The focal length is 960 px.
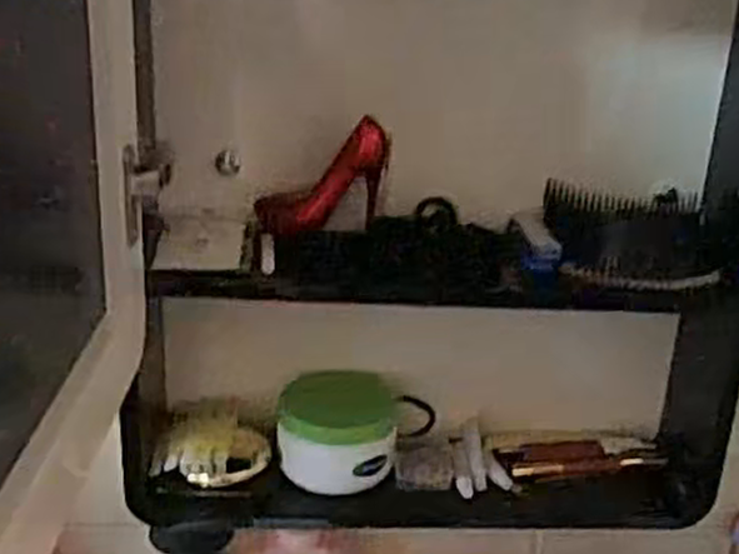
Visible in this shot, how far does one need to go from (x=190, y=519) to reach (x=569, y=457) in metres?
0.324

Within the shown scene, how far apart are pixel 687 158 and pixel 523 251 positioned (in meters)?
0.161

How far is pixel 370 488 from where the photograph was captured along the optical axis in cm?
76.0

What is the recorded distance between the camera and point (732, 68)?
71.4cm

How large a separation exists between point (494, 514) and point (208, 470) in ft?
0.745

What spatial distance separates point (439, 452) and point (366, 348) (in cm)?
27.1

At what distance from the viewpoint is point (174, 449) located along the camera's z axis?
0.736 meters

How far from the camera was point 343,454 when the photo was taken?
740mm

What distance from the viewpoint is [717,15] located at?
0.699m

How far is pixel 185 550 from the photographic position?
0.833 meters

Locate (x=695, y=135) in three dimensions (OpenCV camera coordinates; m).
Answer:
(0.257, -0.110, 0.730)

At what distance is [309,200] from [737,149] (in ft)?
1.112

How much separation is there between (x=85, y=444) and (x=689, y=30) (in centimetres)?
51.2

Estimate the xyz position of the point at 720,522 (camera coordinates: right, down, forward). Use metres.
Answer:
(0.349, 0.243, 0.913)

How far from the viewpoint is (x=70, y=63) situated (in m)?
0.531

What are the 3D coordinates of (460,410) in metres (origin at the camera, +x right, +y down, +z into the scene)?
(0.100, 0.143, 1.013)

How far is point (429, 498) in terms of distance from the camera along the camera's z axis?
2.492ft

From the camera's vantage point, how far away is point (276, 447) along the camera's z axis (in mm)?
773
